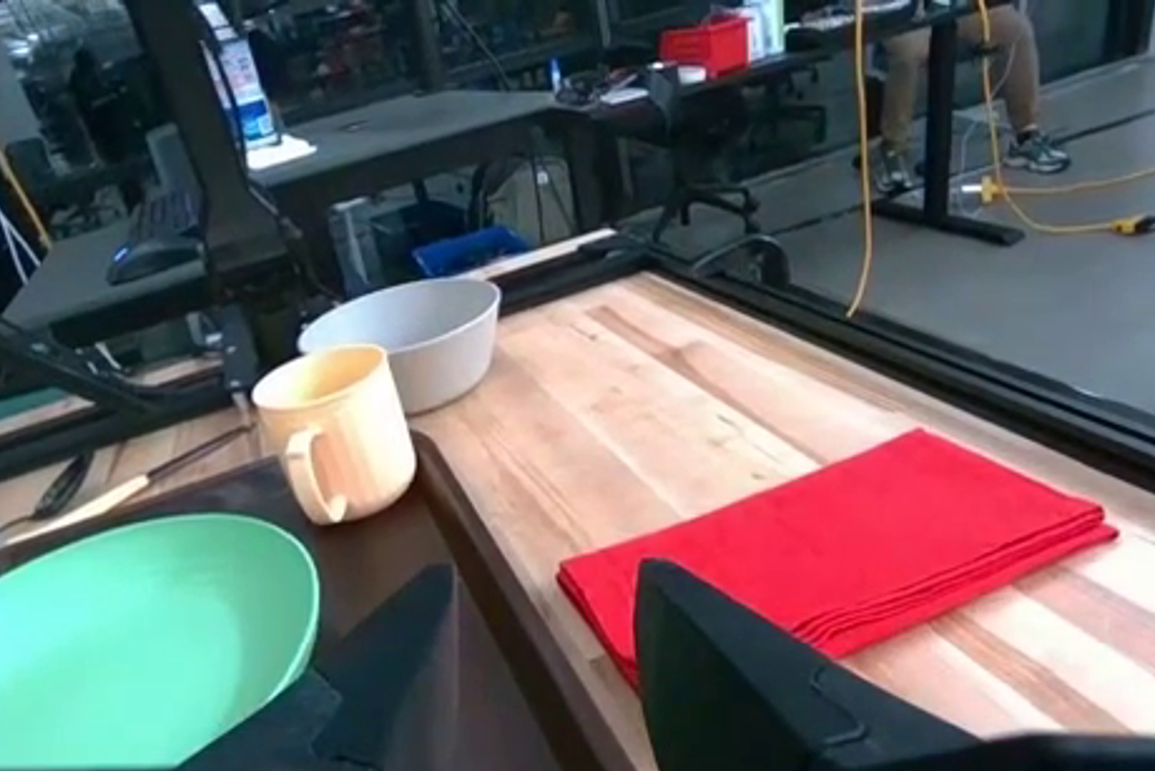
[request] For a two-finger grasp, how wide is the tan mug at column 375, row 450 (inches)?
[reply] Close to 3.2 inches.
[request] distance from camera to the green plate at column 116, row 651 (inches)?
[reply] I'd estimate 17.7 inches.
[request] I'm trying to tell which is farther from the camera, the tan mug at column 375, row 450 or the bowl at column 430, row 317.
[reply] The bowl is the more distant one.
